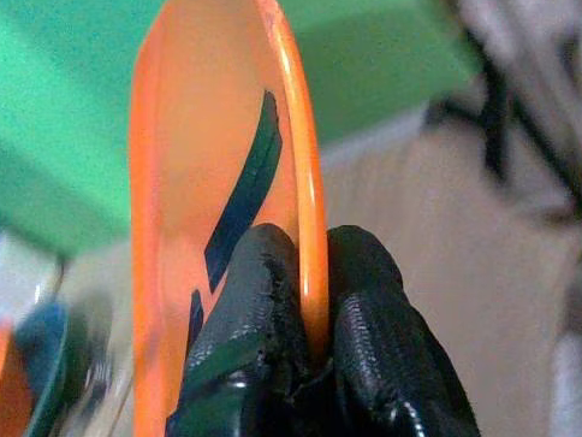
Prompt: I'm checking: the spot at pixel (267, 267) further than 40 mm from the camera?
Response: yep

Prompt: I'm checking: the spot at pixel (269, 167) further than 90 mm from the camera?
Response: yep

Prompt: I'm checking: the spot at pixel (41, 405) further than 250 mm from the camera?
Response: yep

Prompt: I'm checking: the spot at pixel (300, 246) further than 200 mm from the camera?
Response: nope

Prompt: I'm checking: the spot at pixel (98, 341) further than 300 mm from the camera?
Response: yep

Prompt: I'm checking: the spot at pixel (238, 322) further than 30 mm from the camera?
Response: yep

